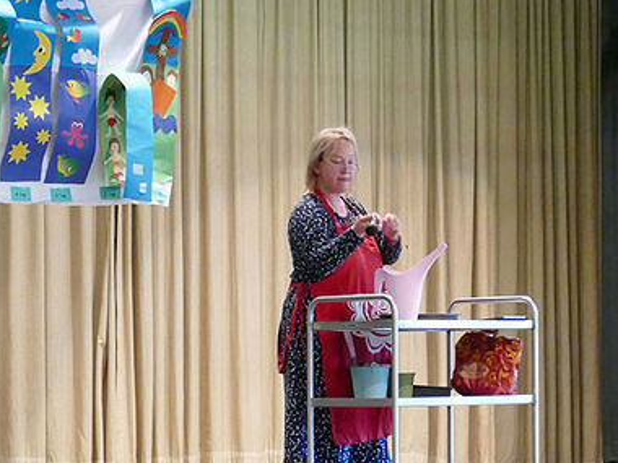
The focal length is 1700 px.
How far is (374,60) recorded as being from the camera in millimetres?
8924

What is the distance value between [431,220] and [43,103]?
292 cm

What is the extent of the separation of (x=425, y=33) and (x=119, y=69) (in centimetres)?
264

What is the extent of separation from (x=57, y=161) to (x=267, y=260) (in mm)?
2108

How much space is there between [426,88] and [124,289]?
6.54 ft

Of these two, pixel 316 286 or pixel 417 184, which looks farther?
pixel 417 184

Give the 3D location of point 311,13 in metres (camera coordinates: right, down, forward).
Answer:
(0.01, -1.12, 8.78)

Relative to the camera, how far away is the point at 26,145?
667 cm

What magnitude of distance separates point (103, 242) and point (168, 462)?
43.6 inches

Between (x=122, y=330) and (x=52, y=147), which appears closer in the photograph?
(x=52, y=147)

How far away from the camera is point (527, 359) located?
30.4 ft

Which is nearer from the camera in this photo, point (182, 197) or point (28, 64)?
point (28, 64)

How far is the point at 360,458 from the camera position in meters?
5.99

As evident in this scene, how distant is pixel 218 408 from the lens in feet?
27.6

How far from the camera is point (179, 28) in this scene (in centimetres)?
692

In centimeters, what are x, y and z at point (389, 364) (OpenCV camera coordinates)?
(28, 46, 586)

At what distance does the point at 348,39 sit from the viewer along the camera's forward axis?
8.87 meters

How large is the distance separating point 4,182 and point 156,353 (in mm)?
1916

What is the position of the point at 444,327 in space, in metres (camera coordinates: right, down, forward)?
(0.44, 0.31, 5.52)

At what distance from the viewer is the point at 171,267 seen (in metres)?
8.41

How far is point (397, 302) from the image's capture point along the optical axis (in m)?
5.60
